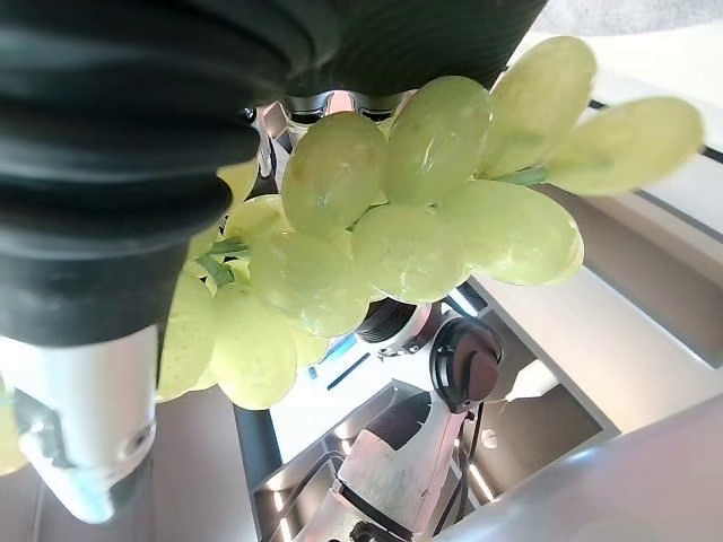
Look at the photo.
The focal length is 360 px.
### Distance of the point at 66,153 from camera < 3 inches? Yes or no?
Yes.

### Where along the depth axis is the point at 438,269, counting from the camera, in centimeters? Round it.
Close to 8 centimeters.

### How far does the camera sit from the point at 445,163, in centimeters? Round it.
The depth is 8 centimeters.

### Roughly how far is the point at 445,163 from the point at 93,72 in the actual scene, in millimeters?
Straight line: 63 millimeters.

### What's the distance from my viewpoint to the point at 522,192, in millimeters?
The depth is 85 millimeters.

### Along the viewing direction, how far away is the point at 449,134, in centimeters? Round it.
Around 8 centimeters.

